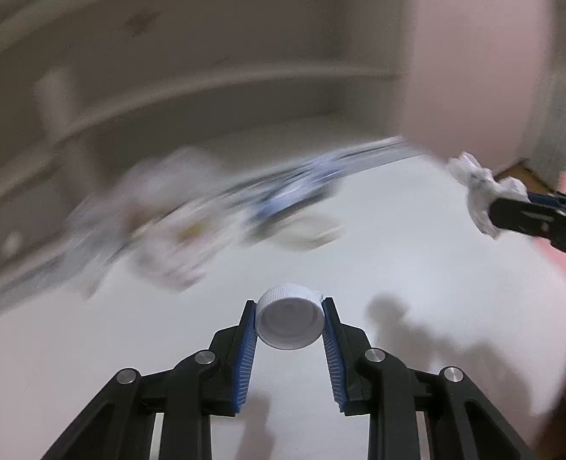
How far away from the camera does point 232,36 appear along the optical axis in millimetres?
361

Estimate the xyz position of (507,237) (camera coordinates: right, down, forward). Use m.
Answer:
(0.326, 0.006, 0.278)

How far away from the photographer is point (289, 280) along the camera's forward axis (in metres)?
0.240

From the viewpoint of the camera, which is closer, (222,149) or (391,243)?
(391,243)

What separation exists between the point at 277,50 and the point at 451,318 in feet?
1.656

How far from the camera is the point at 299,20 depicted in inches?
14.98

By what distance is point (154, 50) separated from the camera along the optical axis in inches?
12.42

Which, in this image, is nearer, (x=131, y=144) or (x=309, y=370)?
(x=309, y=370)

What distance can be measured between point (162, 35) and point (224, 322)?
43.0 centimetres

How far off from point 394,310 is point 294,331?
14.6 cm

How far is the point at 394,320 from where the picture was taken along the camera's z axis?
207mm

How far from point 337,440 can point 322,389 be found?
4.3 centimetres

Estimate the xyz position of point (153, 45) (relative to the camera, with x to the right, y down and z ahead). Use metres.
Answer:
(-0.208, -0.303, 0.309)

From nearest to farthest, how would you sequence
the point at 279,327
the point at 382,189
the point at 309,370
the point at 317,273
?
the point at 279,327 < the point at 309,370 < the point at 317,273 < the point at 382,189

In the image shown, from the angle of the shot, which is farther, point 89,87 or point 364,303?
point 89,87

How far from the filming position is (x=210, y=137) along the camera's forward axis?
1.560 feet

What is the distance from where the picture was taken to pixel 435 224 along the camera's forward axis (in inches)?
11.67

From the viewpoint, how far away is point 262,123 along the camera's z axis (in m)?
0.509

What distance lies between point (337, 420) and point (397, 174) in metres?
0.347

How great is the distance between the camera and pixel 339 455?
0.128 metres

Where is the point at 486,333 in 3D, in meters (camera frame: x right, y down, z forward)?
(0.202, 0.098, 0.186)

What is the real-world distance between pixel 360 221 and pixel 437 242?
0.099 meters

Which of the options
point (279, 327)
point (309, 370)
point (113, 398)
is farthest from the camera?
point (309, 370)
